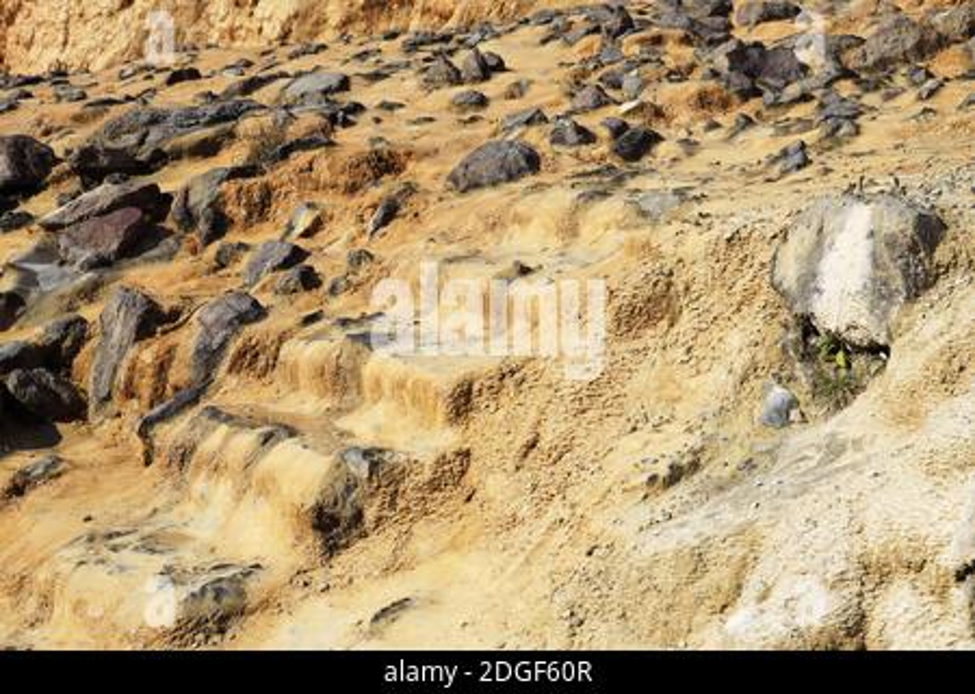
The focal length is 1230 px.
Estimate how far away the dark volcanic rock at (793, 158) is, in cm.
1037.9
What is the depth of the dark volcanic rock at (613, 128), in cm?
1284.8
